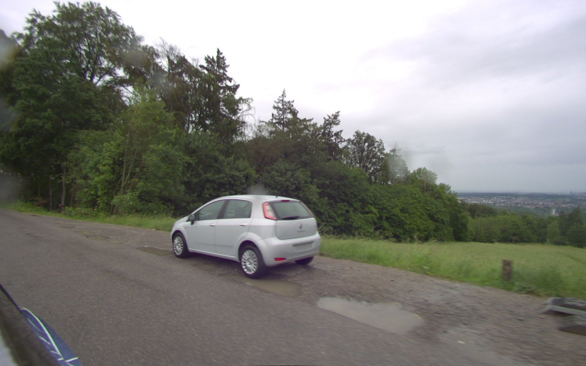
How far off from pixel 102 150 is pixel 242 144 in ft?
86.8

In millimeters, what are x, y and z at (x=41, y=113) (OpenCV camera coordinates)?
(-25842, -7001, 31881)

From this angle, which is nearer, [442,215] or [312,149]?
[312,149]

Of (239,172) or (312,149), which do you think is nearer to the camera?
(239,172)

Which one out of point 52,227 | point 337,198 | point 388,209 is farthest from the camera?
point 388,209

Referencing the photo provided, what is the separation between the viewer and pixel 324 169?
51.6 metres

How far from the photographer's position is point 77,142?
32.3 meters

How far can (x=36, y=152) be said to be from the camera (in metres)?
34.6

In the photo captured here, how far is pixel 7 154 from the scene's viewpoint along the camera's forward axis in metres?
32.4

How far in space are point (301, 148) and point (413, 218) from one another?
33.2m

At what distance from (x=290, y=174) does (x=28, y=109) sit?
2927 cm

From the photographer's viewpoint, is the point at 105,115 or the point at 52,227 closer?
the point at 52,227

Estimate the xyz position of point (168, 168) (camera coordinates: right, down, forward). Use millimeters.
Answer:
(-9246, -1035, 23443)

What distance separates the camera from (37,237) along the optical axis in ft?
30.8

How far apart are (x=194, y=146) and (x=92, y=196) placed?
36.2 ft

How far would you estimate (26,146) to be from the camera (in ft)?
101

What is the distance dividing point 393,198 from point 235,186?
150 ft

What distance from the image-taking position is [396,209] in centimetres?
6193

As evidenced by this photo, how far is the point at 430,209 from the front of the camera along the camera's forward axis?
256 ft

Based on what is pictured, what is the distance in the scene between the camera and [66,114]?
3028 centimetres

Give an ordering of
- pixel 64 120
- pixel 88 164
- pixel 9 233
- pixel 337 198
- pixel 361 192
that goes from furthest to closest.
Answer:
pixel 361 192, pixel 337 198, pixel 64 120, pixel 88 164, pixel 9 233

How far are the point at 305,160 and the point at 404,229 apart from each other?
95.0 ft

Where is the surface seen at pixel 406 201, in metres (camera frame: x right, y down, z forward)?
(26.20, 4.18, 67.44)
